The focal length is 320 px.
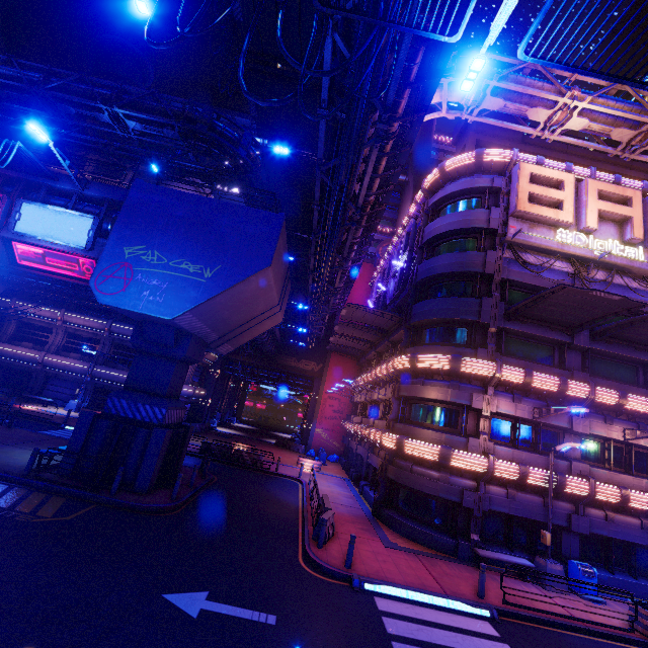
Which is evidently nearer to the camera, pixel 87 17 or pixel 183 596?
pixel 183 596

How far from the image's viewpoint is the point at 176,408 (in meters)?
16.8

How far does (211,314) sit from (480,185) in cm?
1824

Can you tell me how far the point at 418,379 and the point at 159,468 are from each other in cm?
1414

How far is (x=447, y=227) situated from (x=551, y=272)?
6.63m

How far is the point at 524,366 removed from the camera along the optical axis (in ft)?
58.0

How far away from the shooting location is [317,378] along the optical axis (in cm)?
4238

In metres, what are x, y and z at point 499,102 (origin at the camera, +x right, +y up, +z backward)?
(9.95, 12.54, -18.36)

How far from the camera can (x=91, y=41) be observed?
41312mm

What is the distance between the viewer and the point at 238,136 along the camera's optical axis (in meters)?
23.6

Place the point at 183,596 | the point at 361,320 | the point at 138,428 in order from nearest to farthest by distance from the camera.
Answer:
the point at 183,596
the point at 138,428
the point at 361,320

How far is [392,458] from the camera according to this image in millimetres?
19266

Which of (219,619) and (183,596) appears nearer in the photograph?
(219,619)

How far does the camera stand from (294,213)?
82.1ft

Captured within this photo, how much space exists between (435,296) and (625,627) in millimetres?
16135

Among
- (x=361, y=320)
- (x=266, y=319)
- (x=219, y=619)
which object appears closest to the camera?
(x=219, y=619)

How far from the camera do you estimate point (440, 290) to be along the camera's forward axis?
810 inches

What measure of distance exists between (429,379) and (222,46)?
18040 mm

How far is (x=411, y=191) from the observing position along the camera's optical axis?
4469 cm

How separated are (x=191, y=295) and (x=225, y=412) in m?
44.1

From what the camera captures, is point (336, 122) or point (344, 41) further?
point (336, 122)

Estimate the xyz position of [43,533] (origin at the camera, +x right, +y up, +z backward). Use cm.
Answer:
(-842, -627, -971)

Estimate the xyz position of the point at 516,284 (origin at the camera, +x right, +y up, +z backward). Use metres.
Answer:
(11.43, 2.37, -19.20)
